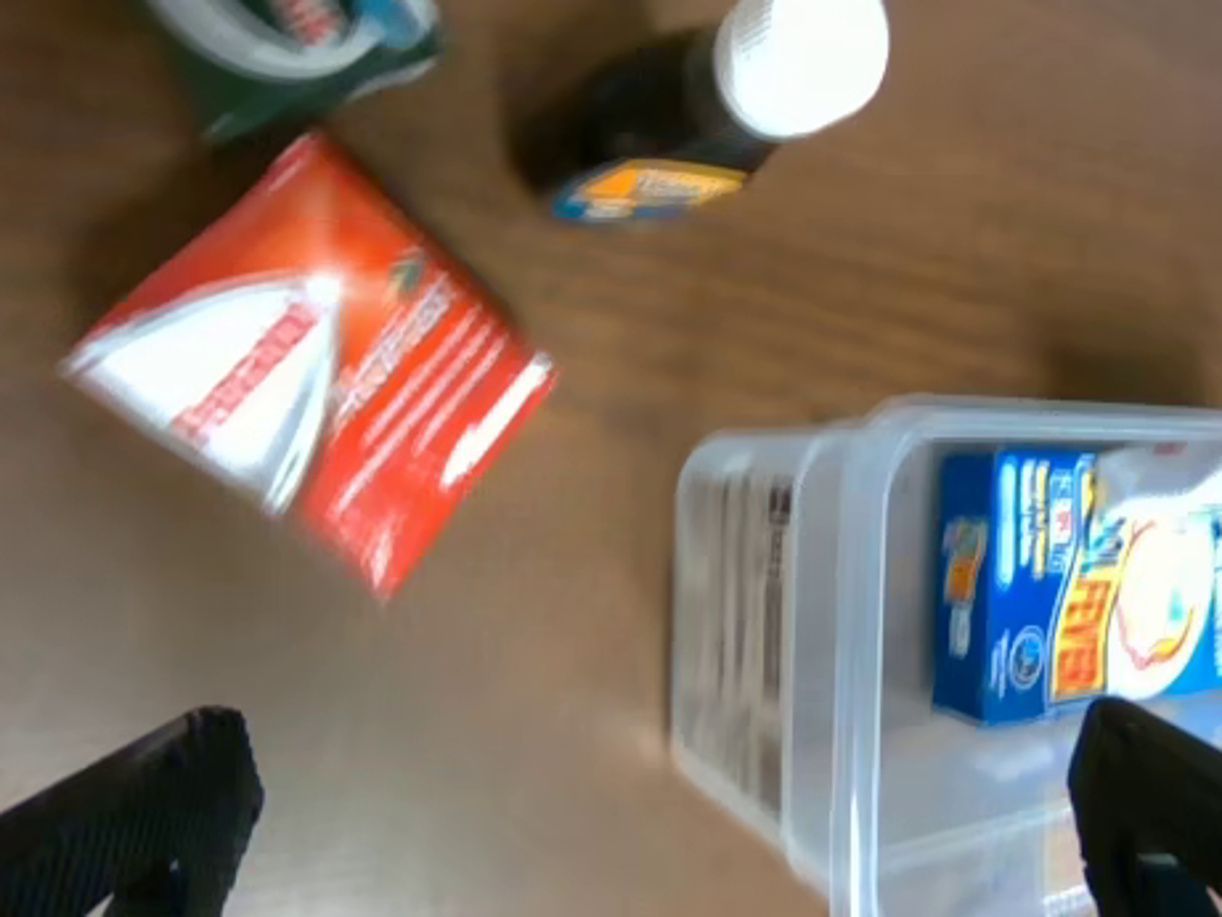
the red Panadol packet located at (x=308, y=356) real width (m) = 0.08
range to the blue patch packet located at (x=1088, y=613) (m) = 0.33
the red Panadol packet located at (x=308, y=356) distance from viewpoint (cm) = 19
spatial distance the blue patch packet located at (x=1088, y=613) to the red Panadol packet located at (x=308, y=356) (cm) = 30
